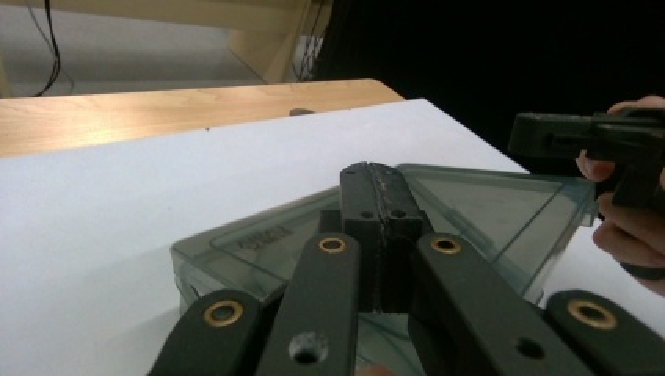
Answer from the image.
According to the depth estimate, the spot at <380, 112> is 47.4 cm from the camera.
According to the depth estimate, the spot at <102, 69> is 156.3 cm from the camera.
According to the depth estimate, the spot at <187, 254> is 16.0 cm from the camera.
